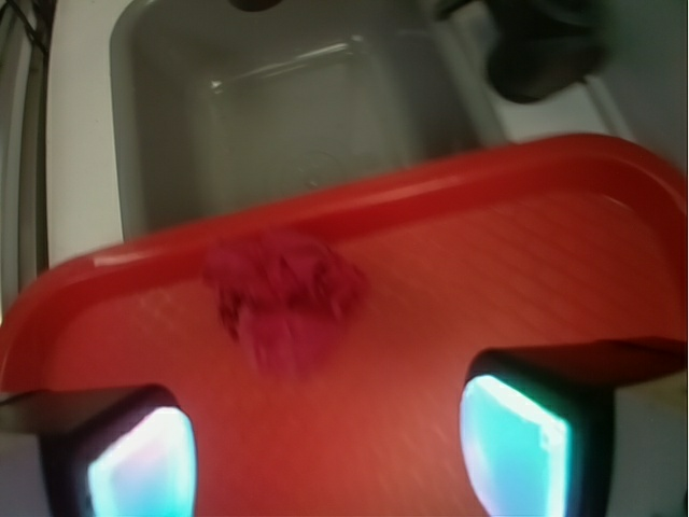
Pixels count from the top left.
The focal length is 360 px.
### Which one is closer to the lens, the spot at pixel (352, 373) or the spot at pixel (136, 127), in this image?
That would be the spot at pixel (352, 373).

### For this image, determine the depth of the spot at pixel (369, 341).
Roughly 13.5 cm.

### Please tell me the depth of the spot at pixel (146, 354) as seen from the camera.
It's 14.1 cm away.

### Tell me the distance from the viewpoint to the spot at pixel (169, 340).
I'd say 14.2 cm.

### what is distance between the spot at pixel (413, 430) and the spot at pixel (169, 340)
I'd say 10.1 cm.

### how far away is the spot at pixel (193, 249) from the camera in this shot
The spot at pixel (193, 249) sits about 13.8 cm away.

